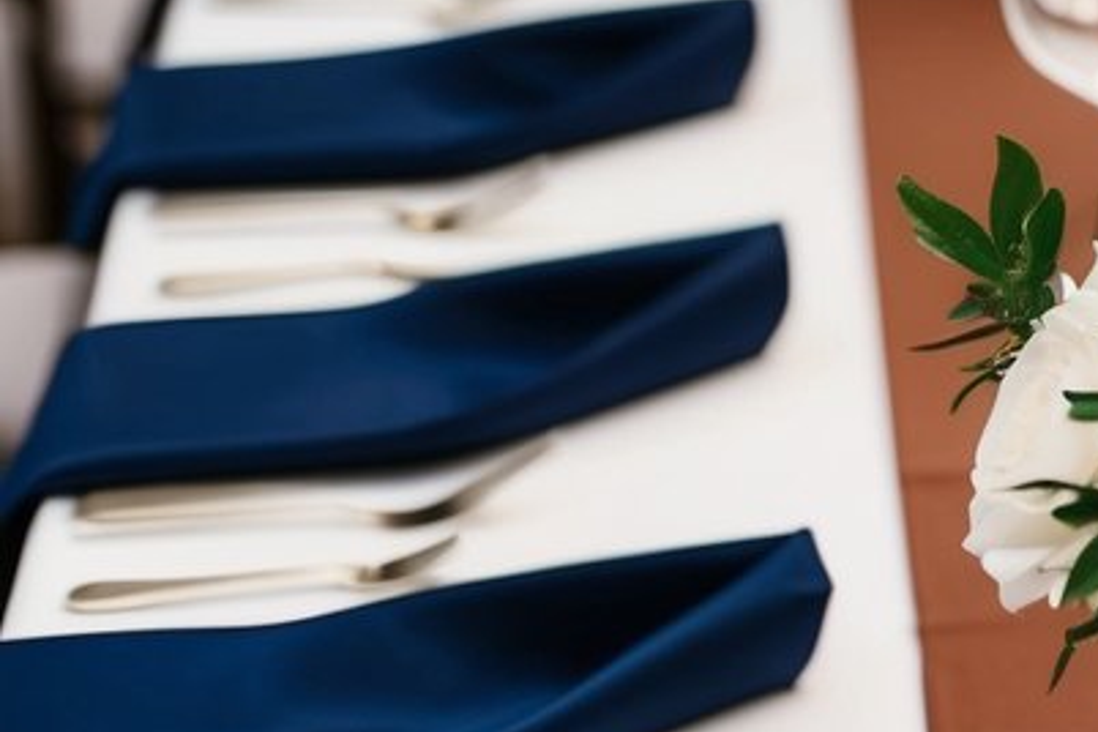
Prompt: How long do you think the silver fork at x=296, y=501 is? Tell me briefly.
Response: I'd guess 0.16 metres.

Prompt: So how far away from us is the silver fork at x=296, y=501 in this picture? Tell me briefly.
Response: Maybe 2.04 metres.

